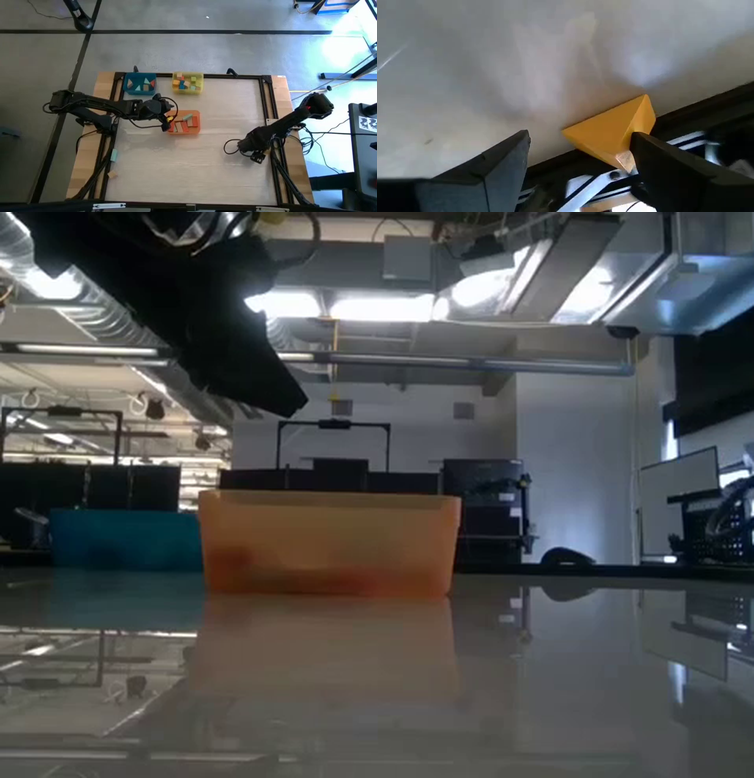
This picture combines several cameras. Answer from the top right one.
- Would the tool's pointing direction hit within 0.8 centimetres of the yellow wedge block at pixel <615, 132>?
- No
